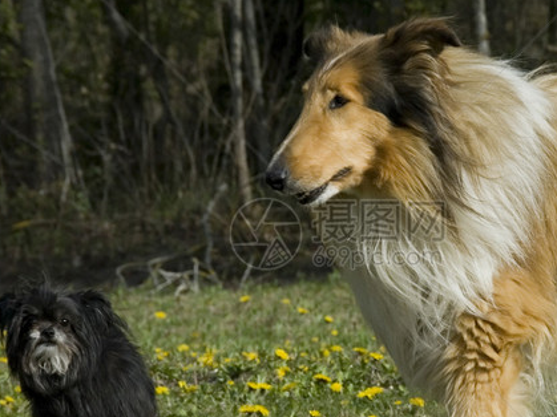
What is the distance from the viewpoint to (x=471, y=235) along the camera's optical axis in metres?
4.47

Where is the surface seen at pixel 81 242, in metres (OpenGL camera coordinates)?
(-2.35, -0.41, -15.04)

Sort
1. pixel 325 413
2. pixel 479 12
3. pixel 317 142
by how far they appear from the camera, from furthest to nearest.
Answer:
pixel 479 12
pixel 325 413
pixel 317 142

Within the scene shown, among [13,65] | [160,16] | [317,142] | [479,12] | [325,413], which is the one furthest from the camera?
[13,65]

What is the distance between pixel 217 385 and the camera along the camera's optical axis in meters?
7.32

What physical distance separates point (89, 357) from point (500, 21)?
1237cm

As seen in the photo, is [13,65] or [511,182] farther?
[13,65]

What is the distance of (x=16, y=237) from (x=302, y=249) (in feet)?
13.4

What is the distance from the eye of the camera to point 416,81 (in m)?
4.44

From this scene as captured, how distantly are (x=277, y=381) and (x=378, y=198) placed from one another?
2886mm

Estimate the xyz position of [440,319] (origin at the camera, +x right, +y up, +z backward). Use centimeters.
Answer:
(58, -40, -447)

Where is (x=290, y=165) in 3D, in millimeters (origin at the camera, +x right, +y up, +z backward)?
(42, 149, -4308)

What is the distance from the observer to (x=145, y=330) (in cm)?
938

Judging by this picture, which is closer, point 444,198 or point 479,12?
point 444,198

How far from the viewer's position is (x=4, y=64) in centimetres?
2263

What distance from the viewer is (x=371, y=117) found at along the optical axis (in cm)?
443

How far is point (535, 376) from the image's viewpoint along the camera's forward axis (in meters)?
4.64

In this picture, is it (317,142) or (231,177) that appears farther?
(231,177)

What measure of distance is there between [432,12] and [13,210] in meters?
5.95

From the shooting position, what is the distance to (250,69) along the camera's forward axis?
48.9ft

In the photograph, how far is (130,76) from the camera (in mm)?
19019

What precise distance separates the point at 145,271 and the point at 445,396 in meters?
9.47

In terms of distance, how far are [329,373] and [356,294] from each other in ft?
8.01
